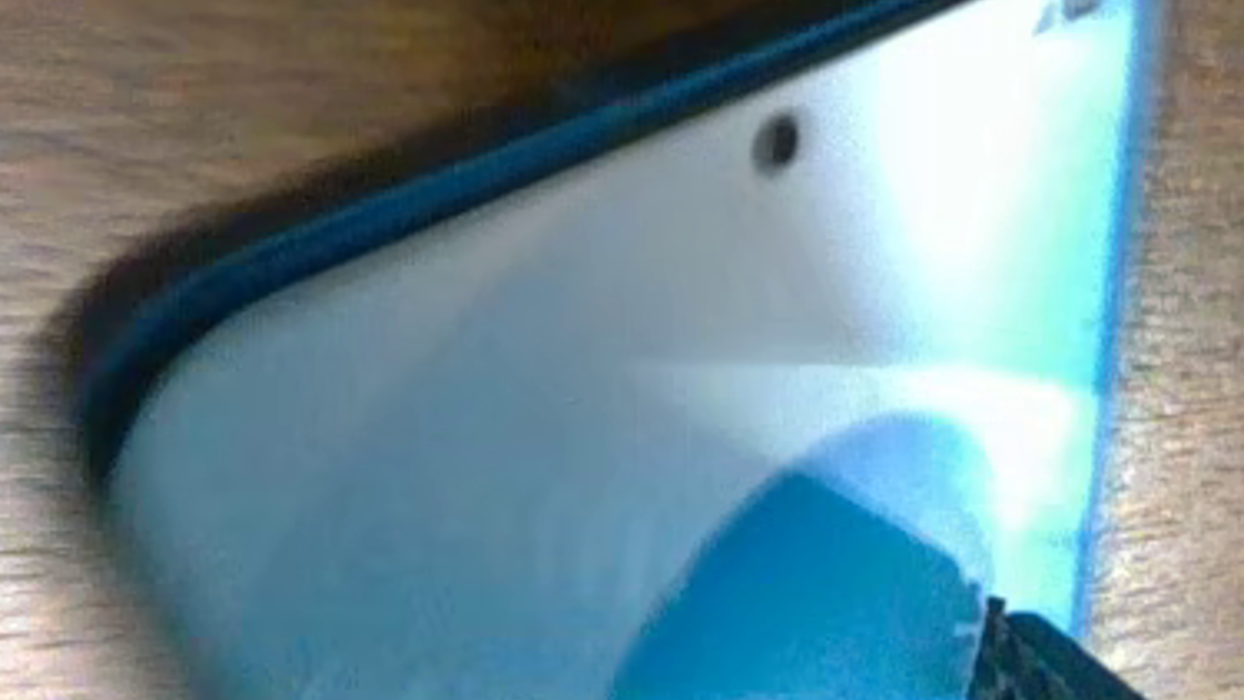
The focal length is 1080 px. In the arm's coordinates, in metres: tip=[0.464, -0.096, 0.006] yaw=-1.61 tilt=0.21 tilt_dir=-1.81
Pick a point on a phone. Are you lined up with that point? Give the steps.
Phone: at (598, 432)
Going straight down, the gripper lands at: (698, 613)
Offset right in the picture ≈ -0.008 m
Offset up in the picture ≈ 0.022 m
Picture right, in the arm's axes = (cos(yaw), sin(yaw)) = (cos(-1.61), sin(-1.61)) = (-0.039, -0.999)
Picture up, in the arm's axes = (-sin(yaw), cos(yaw)) = (0.999, -0.039)
Move = offset right × picture right + offset up × picture up = -0.008 × (-0.039, -0.999) + 0.022 × (0.999, -0.039) = (0.022, 0.007) m
Goal = tip + move = (0.464, -0.096) + (0.022, 0.007) = (0.486, -0.089) m
Distance to move = √(0.022² + 0.007²) = 0.023 m
Lined up (within 0.02 m)? 0.023 ≥ 0.02, so no
